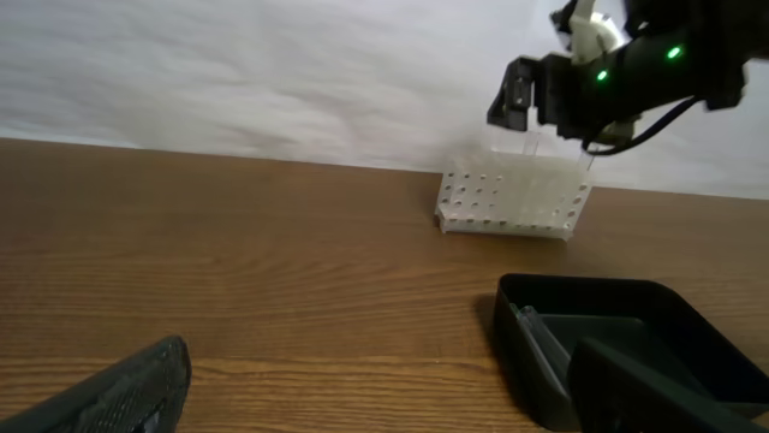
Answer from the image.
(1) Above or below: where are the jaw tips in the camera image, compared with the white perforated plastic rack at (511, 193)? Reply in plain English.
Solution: The jaw tips appear below the white perforated plastic rack at (511, 193) in the camera image.
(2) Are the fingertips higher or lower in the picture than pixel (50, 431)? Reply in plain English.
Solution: In the picture, the fingertips appear higher than pixel (50, 431).
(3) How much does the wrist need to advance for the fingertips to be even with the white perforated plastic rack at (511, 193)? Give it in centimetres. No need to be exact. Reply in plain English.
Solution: 37 cm more.
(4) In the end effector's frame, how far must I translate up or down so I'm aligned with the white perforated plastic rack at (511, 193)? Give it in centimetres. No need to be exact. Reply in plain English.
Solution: It's 11 cm down.
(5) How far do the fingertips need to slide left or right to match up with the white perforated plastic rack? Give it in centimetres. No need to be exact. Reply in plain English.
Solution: I'd say 15 cm to the right.
